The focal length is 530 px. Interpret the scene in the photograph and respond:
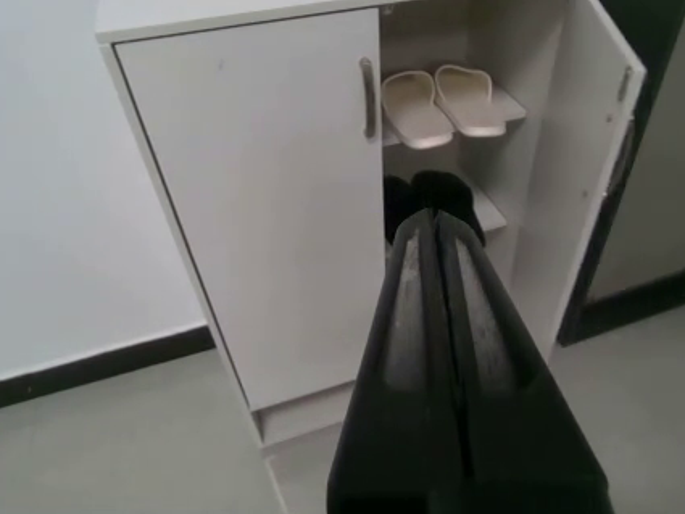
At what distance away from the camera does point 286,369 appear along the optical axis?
72.1 cm

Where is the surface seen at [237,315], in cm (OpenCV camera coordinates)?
(-11.8, 6.6, 62.0)

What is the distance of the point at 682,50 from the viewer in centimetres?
56.1

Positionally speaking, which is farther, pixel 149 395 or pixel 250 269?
pixel 149 395

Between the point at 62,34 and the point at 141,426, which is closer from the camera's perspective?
the point at 62,34

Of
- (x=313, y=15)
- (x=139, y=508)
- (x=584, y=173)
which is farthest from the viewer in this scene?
(x=139, y=508)

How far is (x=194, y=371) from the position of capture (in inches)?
38.47

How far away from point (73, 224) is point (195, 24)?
470 mm

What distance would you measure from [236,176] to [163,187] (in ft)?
0.208

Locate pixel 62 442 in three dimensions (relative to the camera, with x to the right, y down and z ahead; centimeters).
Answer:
(-45.3, 30.1, 90.5)

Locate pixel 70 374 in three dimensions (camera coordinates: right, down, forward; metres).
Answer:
(-0.462, 0.201, 0.948)

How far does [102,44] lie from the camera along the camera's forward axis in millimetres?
393

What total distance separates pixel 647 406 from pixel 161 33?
0.914 m

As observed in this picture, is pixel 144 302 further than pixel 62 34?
Yes

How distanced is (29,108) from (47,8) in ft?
0.399

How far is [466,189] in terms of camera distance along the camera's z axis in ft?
2.561

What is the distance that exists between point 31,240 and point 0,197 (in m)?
0.076

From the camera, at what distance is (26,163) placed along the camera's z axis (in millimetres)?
695

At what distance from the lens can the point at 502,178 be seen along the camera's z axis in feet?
2.434

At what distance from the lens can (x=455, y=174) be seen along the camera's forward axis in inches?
34.32

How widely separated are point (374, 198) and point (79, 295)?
1.755 feet

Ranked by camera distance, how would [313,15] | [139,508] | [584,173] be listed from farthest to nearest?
[139,508], [584,173], [313,15]

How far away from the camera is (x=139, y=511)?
0.809 metres
